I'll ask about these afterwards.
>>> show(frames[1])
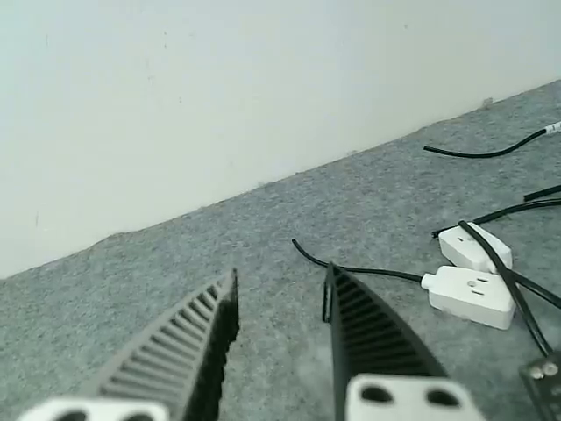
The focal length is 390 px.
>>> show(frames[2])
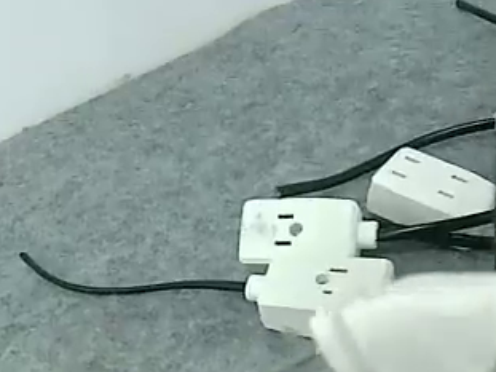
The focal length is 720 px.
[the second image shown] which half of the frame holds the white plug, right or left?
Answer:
Right.
